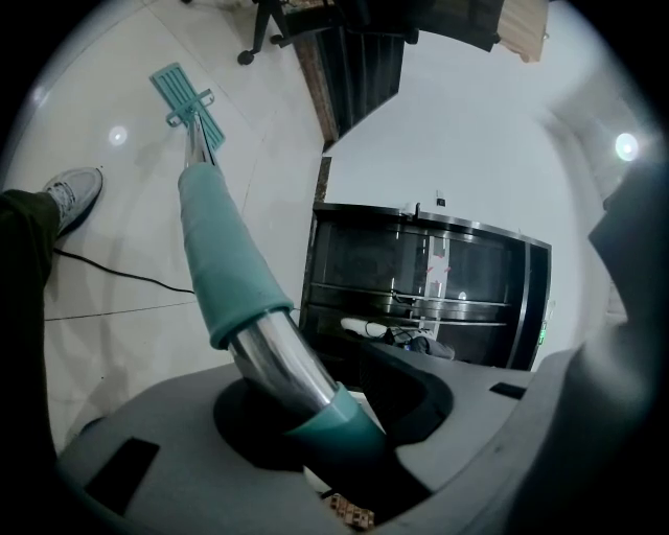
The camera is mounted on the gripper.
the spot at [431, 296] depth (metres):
1.47
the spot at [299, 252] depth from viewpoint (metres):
1.35
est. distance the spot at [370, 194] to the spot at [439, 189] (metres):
0.74
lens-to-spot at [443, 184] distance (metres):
1.36
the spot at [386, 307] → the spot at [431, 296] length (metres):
0.49
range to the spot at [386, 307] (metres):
1.51
